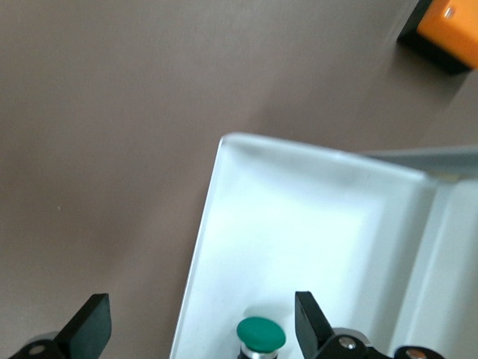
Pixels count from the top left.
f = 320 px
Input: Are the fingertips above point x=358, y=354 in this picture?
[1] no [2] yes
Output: 2
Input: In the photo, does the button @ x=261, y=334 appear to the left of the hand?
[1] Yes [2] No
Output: 2
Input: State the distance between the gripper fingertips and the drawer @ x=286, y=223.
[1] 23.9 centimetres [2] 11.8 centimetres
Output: 2
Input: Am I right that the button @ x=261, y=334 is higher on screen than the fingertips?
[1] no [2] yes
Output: 1
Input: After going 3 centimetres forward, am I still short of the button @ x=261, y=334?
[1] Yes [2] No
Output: 1
